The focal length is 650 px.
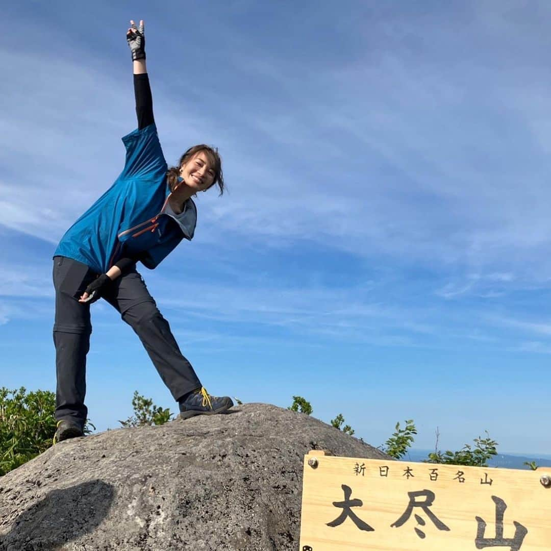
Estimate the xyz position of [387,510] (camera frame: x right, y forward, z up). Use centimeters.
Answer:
(59, 343, -124)

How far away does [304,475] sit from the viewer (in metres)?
3.62

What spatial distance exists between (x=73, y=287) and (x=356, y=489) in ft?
11.1

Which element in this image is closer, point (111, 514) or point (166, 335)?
point (111, 514)

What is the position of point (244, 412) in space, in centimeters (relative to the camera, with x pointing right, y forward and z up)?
(-27, 562, -120)

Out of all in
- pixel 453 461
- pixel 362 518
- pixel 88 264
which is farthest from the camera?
pixel 453 461

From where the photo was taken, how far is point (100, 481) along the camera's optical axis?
444 centimetres

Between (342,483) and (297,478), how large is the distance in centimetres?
118

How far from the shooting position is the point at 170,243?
6199mm

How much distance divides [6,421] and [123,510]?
456 centimetres

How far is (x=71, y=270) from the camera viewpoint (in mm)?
5836

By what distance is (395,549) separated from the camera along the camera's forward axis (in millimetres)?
3359

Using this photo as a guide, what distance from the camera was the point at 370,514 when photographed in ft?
11.3

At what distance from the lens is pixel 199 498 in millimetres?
4246

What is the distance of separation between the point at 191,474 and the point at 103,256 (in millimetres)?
2333

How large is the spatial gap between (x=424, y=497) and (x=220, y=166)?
3.76 meters

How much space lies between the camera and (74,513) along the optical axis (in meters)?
4.23

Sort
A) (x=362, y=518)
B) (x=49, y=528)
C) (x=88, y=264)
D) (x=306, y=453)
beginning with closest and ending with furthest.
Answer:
(x=362, y=518), (x=49, y=528), (x=306, y=453), (x=88, y=264)

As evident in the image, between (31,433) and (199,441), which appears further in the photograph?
(31,433)

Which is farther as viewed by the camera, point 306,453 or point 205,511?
point 306,453

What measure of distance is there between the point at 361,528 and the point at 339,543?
15cm

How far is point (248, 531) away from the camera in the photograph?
412 centimetres

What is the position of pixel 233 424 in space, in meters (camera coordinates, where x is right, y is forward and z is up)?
(-0.34, 5.24, -1.20)
